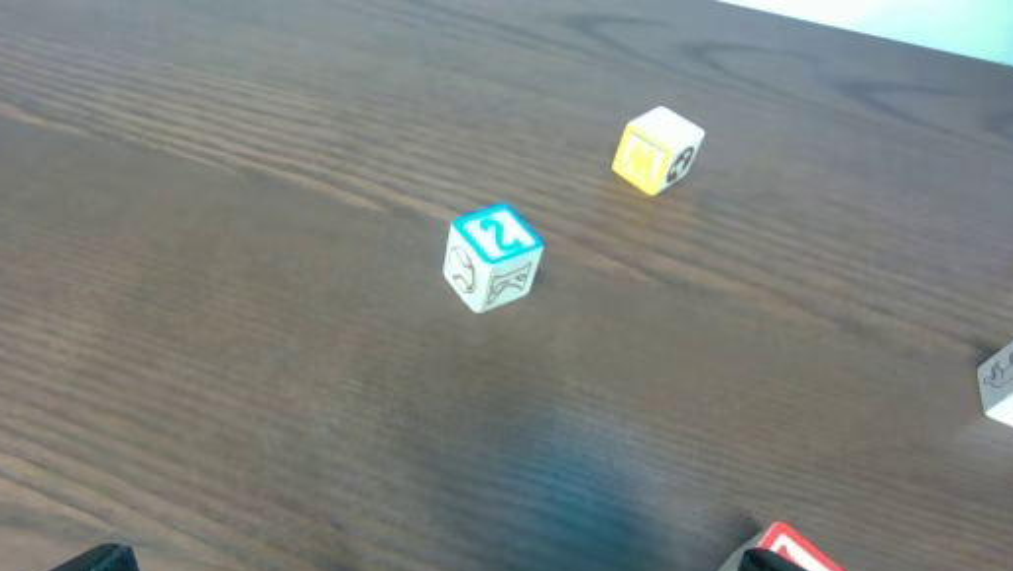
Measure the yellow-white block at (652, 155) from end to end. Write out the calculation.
Actual size ≈ 4.2 cm
Endpoints: (637, 187), (674, 113)
Size in pixels = √((674 - 637)² + (187 - 113)²) = 83 px
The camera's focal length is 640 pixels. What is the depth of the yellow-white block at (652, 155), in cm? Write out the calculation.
Distance = focal length × actual size / size in pixels = 640 × 4.2 / 83 = 32.4 cm
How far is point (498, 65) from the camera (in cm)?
41.0
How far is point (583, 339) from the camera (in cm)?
27.6
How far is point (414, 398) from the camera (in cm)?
24.9
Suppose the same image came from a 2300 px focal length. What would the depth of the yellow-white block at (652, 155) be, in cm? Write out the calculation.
Distance = focal length × actual size / size in pixels = 2300 × 4.2 / 83 = 116.4 cm
